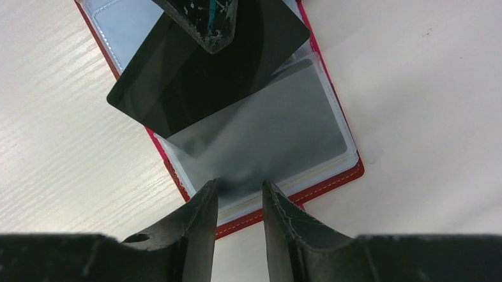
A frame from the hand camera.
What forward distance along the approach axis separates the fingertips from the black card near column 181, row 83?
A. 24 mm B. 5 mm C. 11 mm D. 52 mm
A

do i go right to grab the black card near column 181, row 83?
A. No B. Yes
A

